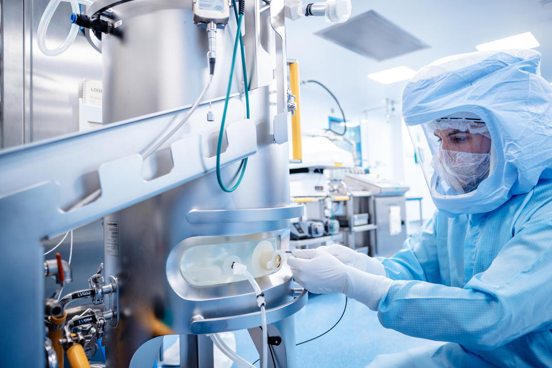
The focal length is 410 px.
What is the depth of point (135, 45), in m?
0.876
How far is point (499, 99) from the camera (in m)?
1.046
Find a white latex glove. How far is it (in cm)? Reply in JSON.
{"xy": [336, 277], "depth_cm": 103.3}
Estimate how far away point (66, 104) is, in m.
1.610
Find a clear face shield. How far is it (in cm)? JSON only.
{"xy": [453, 153], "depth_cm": 119.1}
